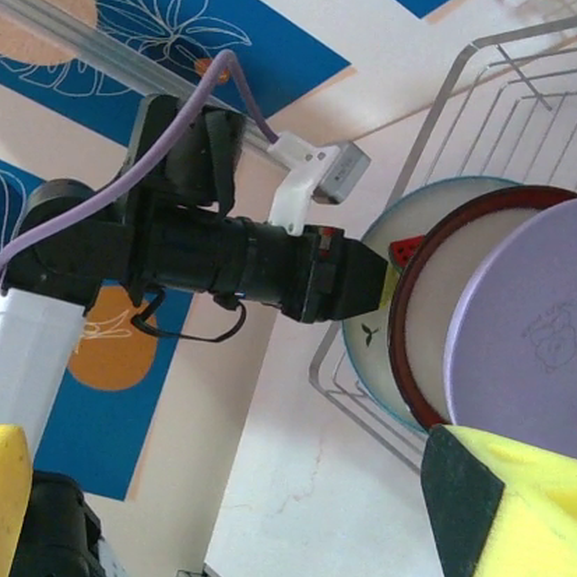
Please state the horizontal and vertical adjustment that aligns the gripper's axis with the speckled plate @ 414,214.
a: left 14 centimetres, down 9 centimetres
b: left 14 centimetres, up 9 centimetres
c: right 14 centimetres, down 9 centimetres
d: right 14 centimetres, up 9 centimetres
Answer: c
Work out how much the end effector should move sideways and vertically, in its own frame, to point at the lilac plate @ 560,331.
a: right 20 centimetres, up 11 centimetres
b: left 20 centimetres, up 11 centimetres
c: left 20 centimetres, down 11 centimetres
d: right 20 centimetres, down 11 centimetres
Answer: d
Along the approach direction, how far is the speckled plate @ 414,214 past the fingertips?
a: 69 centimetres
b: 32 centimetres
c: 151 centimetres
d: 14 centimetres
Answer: b
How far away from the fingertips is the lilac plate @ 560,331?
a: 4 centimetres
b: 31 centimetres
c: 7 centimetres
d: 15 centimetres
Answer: b
